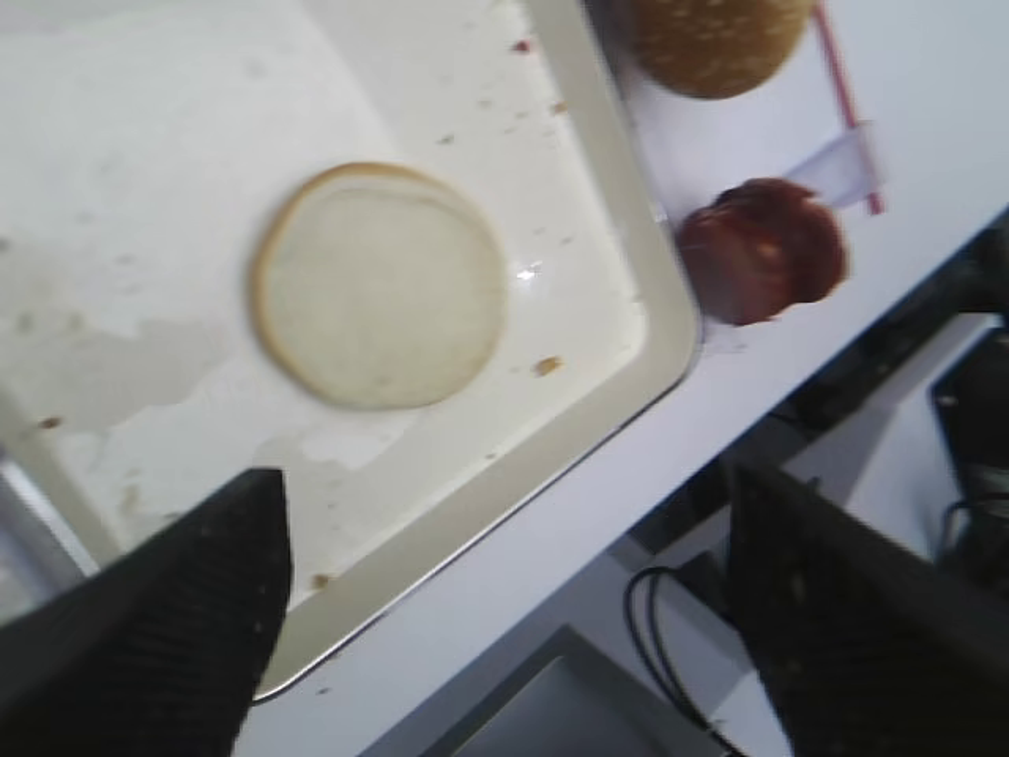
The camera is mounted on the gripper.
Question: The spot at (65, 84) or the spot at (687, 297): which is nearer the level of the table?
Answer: spot at (65, 84)

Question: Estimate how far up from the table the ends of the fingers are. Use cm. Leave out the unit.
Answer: 17.1

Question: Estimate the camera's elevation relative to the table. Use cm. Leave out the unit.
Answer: 27.1

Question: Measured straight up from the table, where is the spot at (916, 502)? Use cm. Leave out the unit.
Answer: 1.9

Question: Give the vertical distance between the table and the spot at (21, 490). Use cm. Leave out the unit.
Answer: 2.6

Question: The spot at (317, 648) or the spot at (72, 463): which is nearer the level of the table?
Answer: spot at (72, 463)

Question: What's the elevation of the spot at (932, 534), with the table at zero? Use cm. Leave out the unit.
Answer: 2.0

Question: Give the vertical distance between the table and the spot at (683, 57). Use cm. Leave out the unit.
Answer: 4.9

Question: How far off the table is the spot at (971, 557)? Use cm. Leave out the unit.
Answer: 3.3

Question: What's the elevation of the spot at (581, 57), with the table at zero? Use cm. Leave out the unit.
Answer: 1.7

